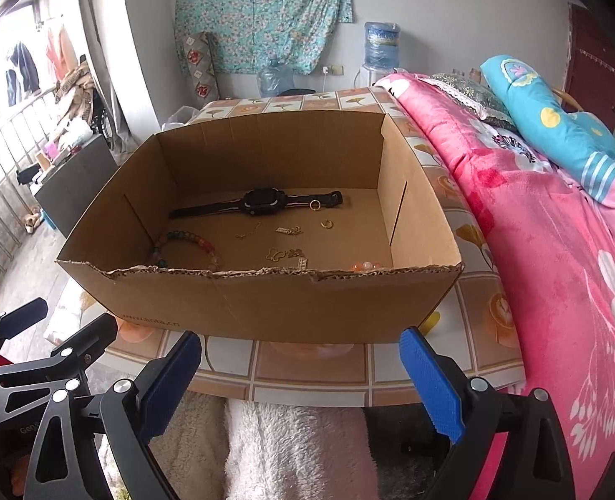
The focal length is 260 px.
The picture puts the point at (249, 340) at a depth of 21.4cm.
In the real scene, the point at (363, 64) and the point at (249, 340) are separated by 213.3cm, point to point.
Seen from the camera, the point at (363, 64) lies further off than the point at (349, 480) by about 144.0cm.
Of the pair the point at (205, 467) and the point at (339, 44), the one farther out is the point at (339, 44).
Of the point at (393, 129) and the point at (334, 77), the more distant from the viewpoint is the point at (334, 77).
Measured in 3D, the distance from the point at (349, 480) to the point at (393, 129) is 34.0cm.
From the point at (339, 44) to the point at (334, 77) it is 28.6cm.
